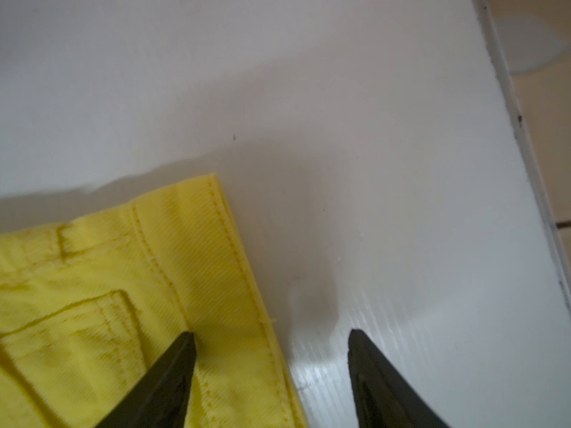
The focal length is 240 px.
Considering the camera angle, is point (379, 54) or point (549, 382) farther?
point (549, 382)

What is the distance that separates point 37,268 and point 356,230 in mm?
129

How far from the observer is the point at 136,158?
0.313 feet

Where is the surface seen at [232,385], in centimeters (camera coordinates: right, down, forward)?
(-2.2, 6.5, 9.7)

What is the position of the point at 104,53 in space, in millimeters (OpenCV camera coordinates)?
(-75, -62, 92)

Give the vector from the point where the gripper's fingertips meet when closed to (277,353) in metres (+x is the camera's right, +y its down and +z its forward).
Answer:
(0.003, 0.005, 0.005)

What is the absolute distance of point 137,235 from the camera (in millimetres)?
89

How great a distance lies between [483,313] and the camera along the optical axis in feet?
0.420

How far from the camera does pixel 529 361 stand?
0.134 metres

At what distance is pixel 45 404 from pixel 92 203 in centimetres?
7.4

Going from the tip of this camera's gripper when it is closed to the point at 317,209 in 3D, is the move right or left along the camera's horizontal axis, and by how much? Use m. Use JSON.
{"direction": "right", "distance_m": 0.021}

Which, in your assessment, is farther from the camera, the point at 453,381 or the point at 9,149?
the point at 453,381

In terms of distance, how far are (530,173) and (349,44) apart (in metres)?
0.111

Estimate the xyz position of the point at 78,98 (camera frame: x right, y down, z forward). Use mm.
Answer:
(-84, -44, 91)

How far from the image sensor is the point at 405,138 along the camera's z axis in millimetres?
118

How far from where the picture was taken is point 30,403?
0.276ft

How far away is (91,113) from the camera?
0.092 m

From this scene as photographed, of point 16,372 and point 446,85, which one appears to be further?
point 446,85

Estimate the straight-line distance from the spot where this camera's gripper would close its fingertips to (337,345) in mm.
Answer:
36

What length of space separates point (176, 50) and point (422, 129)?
11.7cm

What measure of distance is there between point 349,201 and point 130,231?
3.70 inches

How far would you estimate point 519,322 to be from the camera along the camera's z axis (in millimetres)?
132

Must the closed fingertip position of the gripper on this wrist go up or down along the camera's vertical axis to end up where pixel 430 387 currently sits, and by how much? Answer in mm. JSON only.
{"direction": "down", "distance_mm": 29}

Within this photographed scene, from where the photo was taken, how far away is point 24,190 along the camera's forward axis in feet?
0.287

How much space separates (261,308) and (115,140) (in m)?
0.089
